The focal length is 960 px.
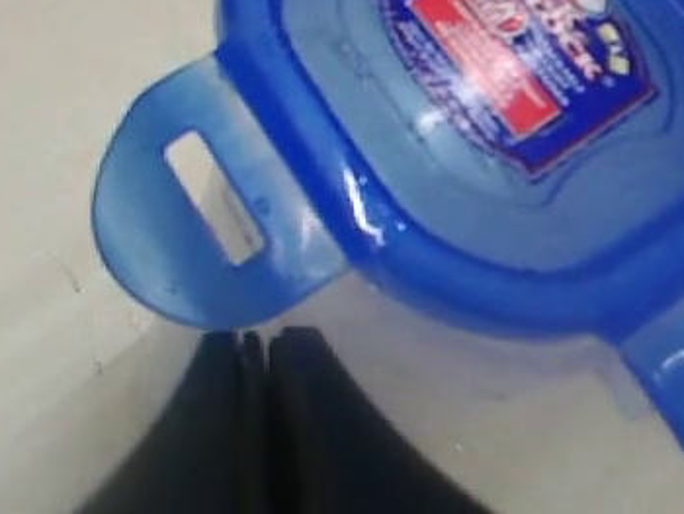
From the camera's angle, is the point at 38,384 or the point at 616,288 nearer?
the point at 616,288

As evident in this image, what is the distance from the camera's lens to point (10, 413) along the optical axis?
26.5 cm

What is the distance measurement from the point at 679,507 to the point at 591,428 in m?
0.034

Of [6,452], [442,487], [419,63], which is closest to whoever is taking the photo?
[442,487]

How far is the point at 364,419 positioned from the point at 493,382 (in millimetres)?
230

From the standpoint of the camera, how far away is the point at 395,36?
4.64 inches

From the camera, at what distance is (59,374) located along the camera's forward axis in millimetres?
273

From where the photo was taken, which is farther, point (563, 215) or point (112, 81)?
point (112, 81)

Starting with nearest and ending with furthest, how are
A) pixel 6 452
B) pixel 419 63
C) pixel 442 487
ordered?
1. pixel 442 487
2. pixel 419 63
3. pixel 6 452

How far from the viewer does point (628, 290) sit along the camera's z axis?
121 mm

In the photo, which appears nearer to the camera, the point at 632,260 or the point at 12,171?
the point at 632,260

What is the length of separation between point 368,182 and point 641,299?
0.124 ft

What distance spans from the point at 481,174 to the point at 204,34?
9.50 inches

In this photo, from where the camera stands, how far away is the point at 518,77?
12.1 cm

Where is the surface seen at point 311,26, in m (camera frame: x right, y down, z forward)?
(-0.004, -0.027, 0.113)

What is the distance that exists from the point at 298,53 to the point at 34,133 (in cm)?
21.2

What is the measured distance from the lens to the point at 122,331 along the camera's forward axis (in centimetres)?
28.4

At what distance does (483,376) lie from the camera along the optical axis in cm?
31.7

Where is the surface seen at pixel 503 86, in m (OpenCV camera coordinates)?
(0.020, -0.021, 0.120)

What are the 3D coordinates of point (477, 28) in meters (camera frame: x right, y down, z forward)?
(0.017, -0.029, 0.122)

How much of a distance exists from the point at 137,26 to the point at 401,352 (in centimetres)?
14.4

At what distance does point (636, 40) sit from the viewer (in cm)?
13.2

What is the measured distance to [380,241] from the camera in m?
0.109
